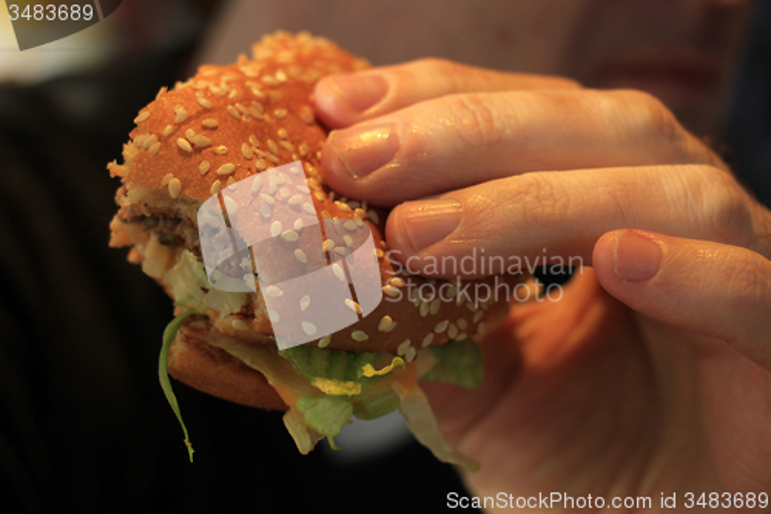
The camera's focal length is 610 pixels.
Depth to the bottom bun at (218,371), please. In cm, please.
12.6 centimeters
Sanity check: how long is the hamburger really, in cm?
9.5 centimeters
